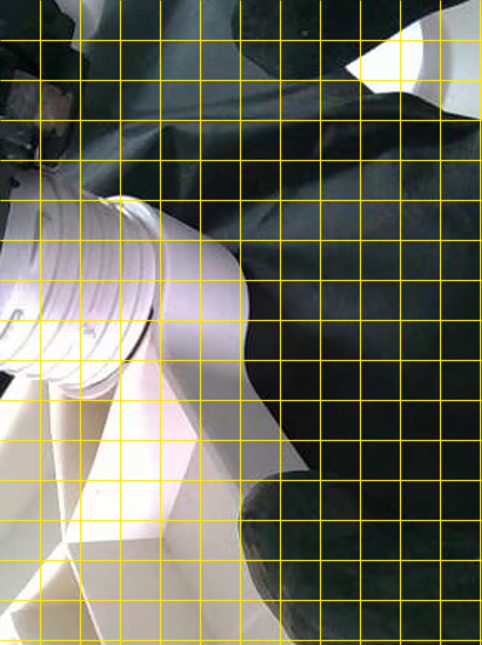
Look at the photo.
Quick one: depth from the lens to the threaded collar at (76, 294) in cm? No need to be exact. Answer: 16 cm.
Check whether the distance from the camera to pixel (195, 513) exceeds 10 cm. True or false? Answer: True.
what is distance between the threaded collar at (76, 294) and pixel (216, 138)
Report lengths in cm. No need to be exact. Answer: 11 cm.
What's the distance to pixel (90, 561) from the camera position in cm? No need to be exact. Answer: 17 cm.
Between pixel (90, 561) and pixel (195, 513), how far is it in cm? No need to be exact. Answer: 3 cm.
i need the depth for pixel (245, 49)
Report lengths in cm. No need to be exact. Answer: 10 cm.
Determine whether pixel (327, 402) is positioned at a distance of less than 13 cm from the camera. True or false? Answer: False.
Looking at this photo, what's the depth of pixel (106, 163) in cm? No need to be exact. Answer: 27 cm.
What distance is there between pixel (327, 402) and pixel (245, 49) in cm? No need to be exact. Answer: 12 cm.
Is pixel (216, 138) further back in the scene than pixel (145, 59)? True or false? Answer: False.
